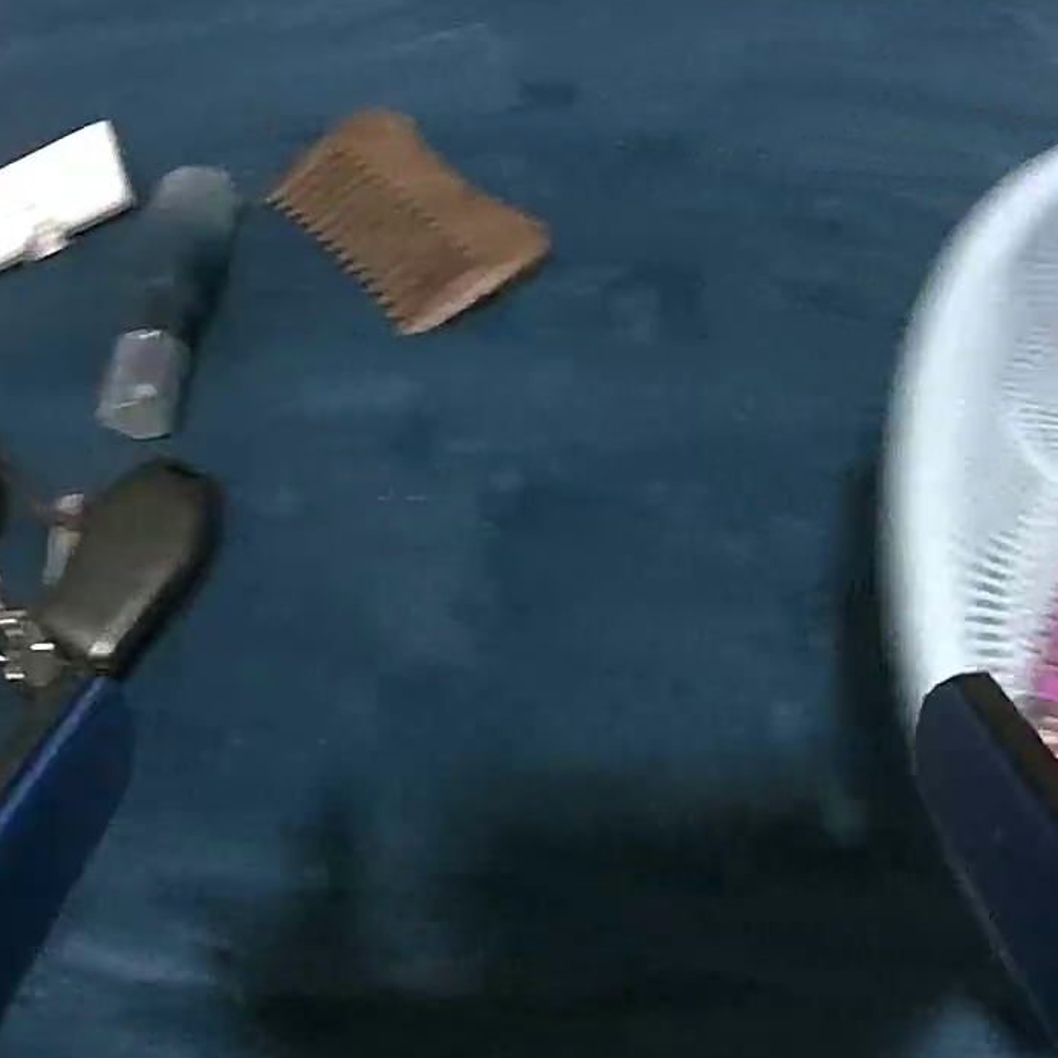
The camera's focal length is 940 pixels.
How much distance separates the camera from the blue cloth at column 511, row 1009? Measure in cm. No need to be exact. 19
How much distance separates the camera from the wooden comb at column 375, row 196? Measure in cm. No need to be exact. 30
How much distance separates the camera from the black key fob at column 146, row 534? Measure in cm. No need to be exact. 24
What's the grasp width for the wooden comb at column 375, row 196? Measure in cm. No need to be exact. 5
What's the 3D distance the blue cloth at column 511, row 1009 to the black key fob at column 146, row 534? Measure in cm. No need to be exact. 15
